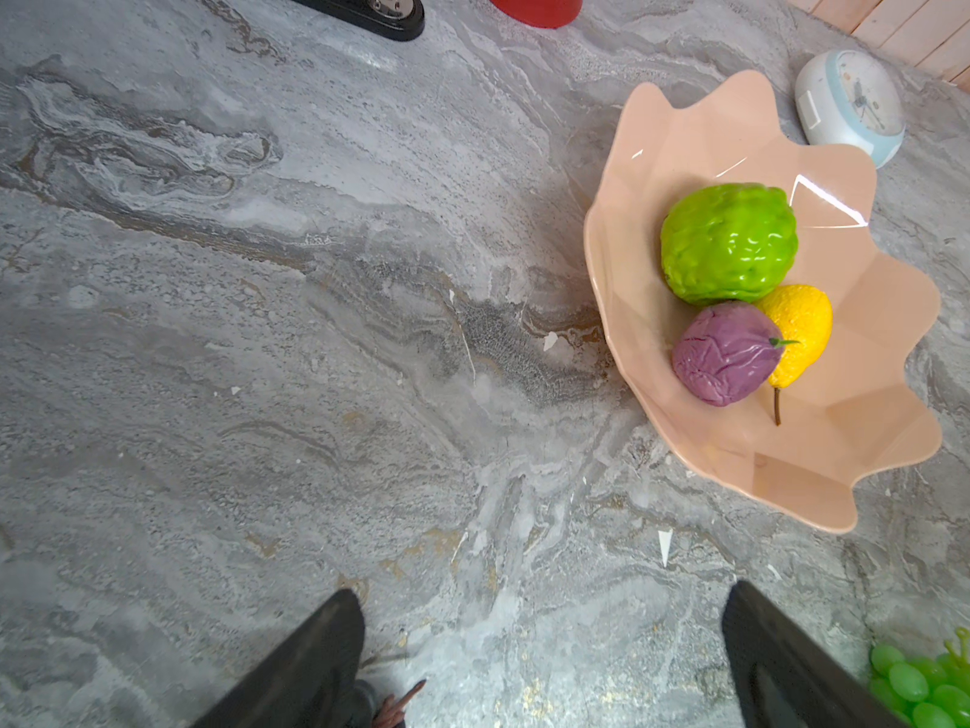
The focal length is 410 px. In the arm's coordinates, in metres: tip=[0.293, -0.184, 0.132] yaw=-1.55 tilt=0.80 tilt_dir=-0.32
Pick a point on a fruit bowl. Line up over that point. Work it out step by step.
Fruit bowl: at (859, 426)
Spot straight below the gripper: (460, 551)
Error right in the image: about 0.237 m
Error up in the image: about 0.062 m
Image right, in the arm's axes = (cos(yaw), sin(yaw)) = (cos(-1.55), sin(-1.55)) = (0.021, -1.000)
Image up, in the arm's axes = (-sin(yaw), cos(yaw)) = (1.000, 0.021)
Move = error right * image right + error up * image up = 0.237 * (0.021, -1.000) + 0.062 * (1.000, 0.021) = (0.067, -0.236) m
New position = tip + move = (0.293, -0.184) + (0.067, -0.236) = (0.360, -0.420) m
Distance to move = sqrt(0.067^2 + (-0.236)^2) = 0.245 m
Lined up to begin with (within 0.02 m)? 0.245 >= 0.02, so no
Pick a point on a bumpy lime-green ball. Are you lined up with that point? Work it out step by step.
Bumpy lime-green ball: at (730, 229)
Spot straight below the gripper: (460, 551)
Error right in the image: about 0.125 m
Error up in the image: about 0.152 m
Image right, in the arm's axes = (cos(yaw), sin(yaw)) = (cos(-1.55), sin(-1.55)) = (0.021, -1.000)
Image up, in the arm's axes = (-sin(yaw), cos(yaw)) = (1.000, 0.021)
Move = error right * image right + error up * image up = 0.125 * (0.021, -1.000) + 0.152 * (1.000, 0.021) = (0.155, -0.122) m
New position = tip + move = (0.293, -0.184) + (0.155, -0.122) = (0.448, -0.306) m
Distance to move = sqrt(0.155^2 + (-0.122)^2) = 0.197 m
Lined up (within 0.02 m)? 0.197 >= 0.02, so no
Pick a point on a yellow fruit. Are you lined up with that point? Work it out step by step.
Yellow fruit: at (798, 307)
Spot straight below the gripper: (460, 551)
Error right in the image: about 0.190 m
Error up in the image: about 0.126 m
Image right, in the arm's axes = (cos(yaw), sin(yaw)) = (cos(-1.55), sin(-1.55)) = (0.021, -1.000)
Image up, in the arm's axes = (-sin(yaw), cos(yaw)) = (1.000, 0.021)
Move = error right * image right + error up * image up = 0.190 * (0.021, -1.000) + 0.126 * (1.000, 0.021) = (0.130, -0.187) m
New position = tip + move = (0.293, -0.184) + (0.130, -0.187) = (0.423, -0.371) m
Distance to move = sqrt(0.130^2 + (-0.187)^2) = 0.228 m
Lined up (within 0.02 m)? 0.228 >= 0.02, so no
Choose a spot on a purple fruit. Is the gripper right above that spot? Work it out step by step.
Purple fruit: at (730, 350)
Spot straight below the gripper: (460, 551)
Error right in the image: about 0.133 m
Error up in the image: about 0.094 m
Image right, in the arm's axes = (cos(yaw), sin(yaw)) = (cos(-1.55), sin(-1.55)) = (0.021, -1.000)
Image up, in the arm's axes = (-sin(yaw), cos(yaw)) = (1.000, 0.021)
Move = error right * image right + error up * image up = 0.133 * (0.021, -1.000) + 0.094 * (1.000, 0.021) = (0.097, -0.131) m
New position = tip + move = (0.293, -0.184) + (0.097, -0.131) = (0.390, -0.315) m
Distance to move = sqrt(0.097^2 + (-0.131)^2) = 0.163 m
Lined up (within 0.02 m)? 0.163 >= 0.02, so no
